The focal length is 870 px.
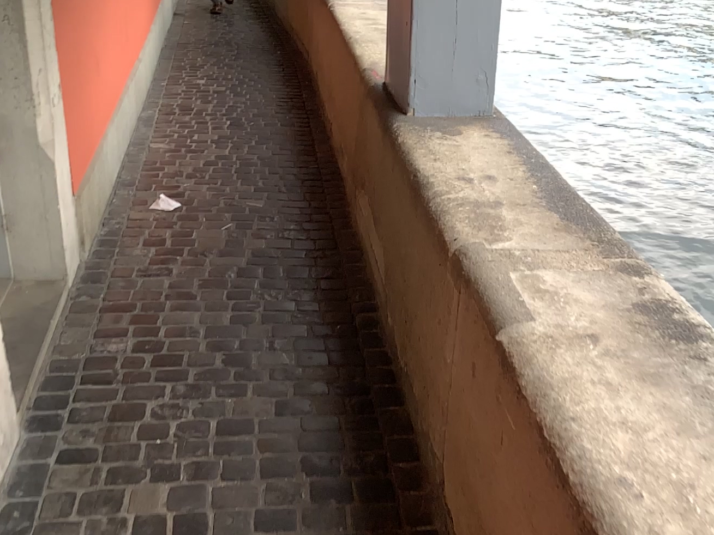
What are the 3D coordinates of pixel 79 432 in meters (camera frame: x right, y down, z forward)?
(-0.72, 0.43, 2.27)

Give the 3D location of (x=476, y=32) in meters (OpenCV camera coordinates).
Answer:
(0.39, -0.76, 2.82)

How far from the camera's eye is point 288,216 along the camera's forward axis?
3.76 metres

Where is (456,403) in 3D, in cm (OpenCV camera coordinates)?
(22, 30, 192)

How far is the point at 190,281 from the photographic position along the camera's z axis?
313cm

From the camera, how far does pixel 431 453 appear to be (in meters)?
2.16

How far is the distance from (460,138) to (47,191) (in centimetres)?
137

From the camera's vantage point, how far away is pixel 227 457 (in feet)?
7.20

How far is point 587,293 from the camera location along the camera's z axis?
5.68 ft

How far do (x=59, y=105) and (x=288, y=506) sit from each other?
156 centimetres

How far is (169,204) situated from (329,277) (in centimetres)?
98

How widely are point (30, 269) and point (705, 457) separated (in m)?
2.39

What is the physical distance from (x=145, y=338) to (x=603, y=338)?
1615 millimetres

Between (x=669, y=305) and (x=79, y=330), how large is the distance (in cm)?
183

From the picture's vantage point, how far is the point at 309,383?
2.54 meters

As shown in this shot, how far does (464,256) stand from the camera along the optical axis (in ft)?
6.24

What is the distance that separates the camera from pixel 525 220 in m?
2.07

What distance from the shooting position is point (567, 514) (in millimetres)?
1219
